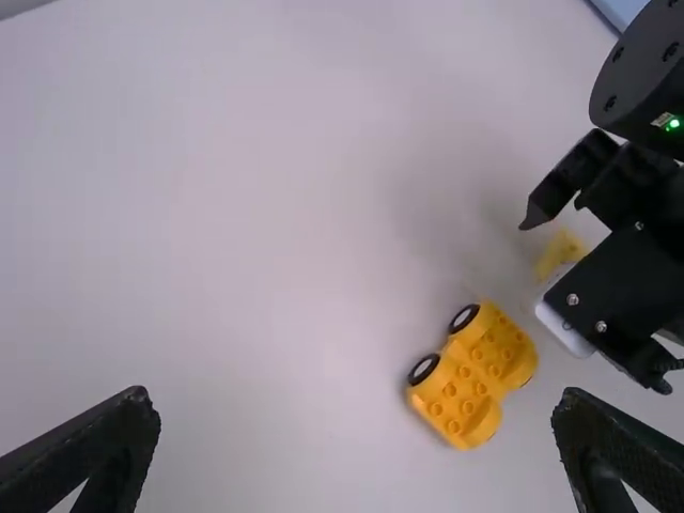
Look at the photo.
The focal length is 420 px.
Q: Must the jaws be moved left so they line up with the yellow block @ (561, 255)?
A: no
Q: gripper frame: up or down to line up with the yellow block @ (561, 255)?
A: down
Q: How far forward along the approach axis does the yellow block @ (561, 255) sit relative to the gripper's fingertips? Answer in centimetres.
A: 22.7
